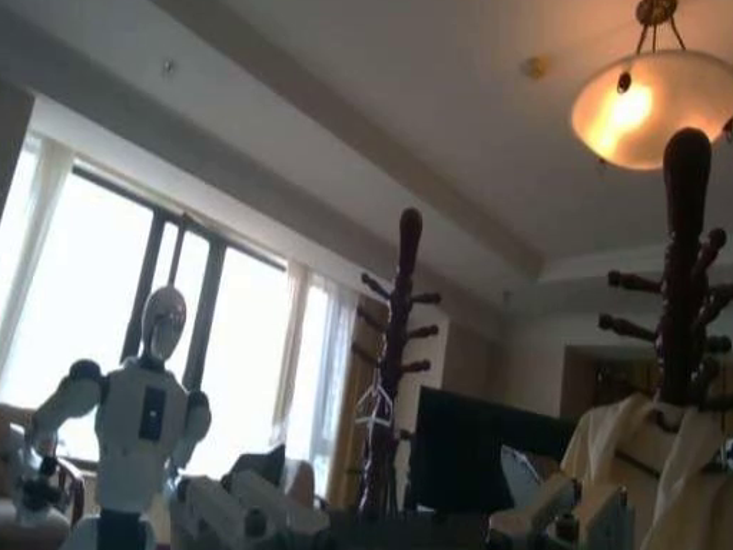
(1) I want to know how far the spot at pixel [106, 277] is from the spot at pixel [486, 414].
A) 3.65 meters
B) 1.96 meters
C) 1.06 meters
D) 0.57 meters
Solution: A
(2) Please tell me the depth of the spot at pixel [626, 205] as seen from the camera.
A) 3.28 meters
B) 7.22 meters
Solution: A
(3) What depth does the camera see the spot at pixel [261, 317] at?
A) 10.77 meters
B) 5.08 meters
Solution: B
